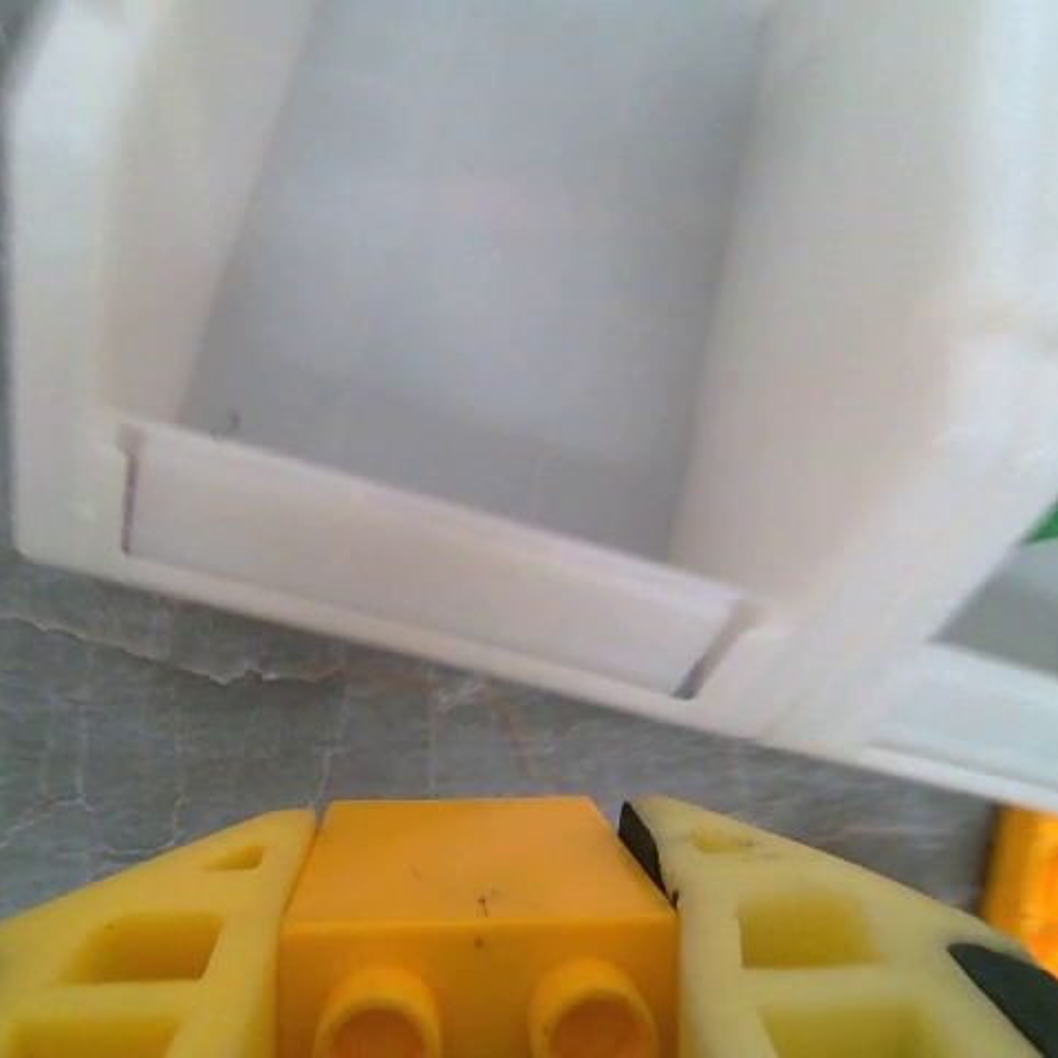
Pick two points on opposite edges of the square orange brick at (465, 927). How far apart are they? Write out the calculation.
True size ≈ 3.0 cm
Edge pixels: (283, 927), (675, 927)
Size in the image = 675 - 283 = 392 px
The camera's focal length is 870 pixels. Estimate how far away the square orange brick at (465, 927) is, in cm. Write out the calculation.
Distance = focal length · true size / size in the image = 870 · 3.0 / 392 = 6.7 cm
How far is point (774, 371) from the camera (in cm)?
15.4
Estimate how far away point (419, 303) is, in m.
0.175
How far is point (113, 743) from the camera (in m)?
0.150
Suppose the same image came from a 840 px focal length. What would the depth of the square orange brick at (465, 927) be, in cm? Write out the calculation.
Distance = focal length · true size / size in the image = 840 · 3.0 / 392 = 6.4 cm
